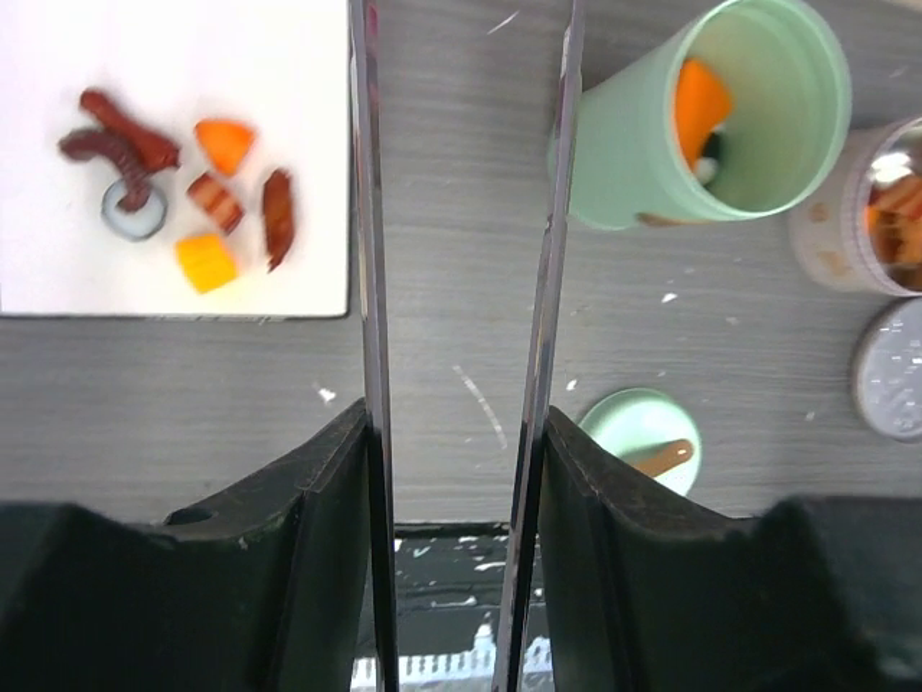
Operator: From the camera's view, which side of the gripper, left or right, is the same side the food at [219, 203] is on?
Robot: left
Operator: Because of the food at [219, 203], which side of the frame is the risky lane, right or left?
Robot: left
